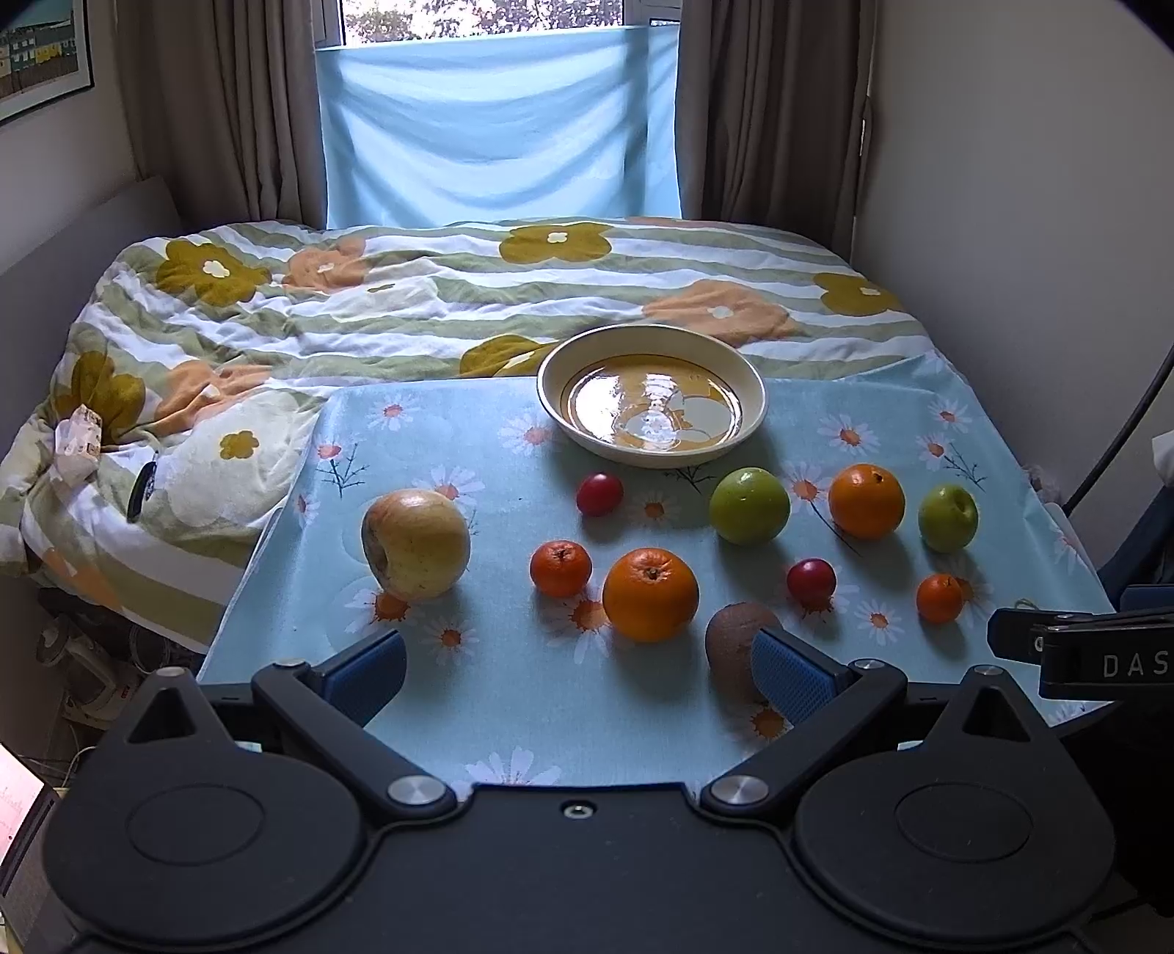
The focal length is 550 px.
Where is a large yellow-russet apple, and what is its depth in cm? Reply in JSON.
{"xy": [413, 531], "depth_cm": 31.0}
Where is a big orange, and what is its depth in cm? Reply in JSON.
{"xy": [650, 588], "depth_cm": 30.4}
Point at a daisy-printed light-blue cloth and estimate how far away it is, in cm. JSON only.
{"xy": [523, 687], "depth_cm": 30.7}
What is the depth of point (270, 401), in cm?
80.3
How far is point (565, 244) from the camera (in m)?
1.152
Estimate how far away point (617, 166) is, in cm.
145.5
